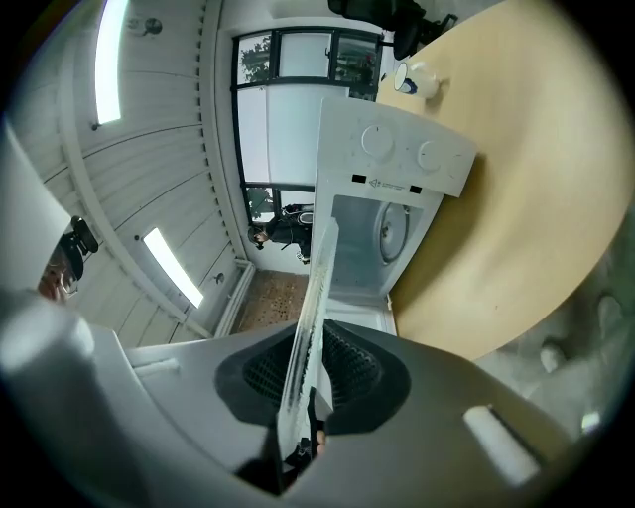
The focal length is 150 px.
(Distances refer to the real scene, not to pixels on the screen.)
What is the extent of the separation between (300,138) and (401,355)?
243.4 centimetres

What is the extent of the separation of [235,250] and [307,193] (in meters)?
2.002

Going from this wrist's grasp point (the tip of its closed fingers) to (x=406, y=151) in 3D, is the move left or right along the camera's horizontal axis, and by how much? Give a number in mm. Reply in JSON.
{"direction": "right", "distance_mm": 121}

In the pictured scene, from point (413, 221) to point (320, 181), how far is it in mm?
213

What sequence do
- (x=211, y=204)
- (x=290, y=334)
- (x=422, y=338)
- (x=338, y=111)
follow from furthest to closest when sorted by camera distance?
(x=211, y=204) > (x=422, y=338) > (x=338, y=111) > (x=290, y=334)

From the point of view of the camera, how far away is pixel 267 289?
3234 millimetres

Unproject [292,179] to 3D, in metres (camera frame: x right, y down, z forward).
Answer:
(-0.412, -1.129, 2.260)

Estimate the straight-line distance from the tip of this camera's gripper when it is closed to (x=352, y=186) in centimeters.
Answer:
20.0

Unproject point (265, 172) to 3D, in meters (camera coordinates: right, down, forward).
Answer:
(-0.847, -1.250, 2.198)

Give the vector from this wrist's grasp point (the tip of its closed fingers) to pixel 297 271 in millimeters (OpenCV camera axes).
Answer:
(-488, 469, 3425)

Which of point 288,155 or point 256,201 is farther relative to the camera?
point 256,201

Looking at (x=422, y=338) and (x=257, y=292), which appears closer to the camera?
(x=422, y=338)

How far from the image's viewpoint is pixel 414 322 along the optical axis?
1.012 feet

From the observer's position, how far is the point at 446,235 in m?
0.235

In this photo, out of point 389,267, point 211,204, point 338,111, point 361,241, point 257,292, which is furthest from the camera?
point 257,292

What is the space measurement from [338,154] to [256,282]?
141.94 inches

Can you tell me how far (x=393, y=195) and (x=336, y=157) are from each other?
0.121 metres

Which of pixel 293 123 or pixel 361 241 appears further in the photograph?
pixel 293 123

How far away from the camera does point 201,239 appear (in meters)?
2.099

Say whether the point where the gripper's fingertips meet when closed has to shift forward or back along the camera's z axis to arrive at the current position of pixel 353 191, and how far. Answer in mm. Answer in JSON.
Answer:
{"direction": "forward", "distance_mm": 121}

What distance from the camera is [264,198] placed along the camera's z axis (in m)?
2.544

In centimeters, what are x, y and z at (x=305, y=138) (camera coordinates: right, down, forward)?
(-18.2, -157.6, 184.3)

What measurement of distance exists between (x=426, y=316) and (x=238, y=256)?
357.5cm

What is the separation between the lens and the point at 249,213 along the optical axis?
2.759 meters

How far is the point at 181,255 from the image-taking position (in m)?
1.708

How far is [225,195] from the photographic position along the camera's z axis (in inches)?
88.30

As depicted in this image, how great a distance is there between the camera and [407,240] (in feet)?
1.011
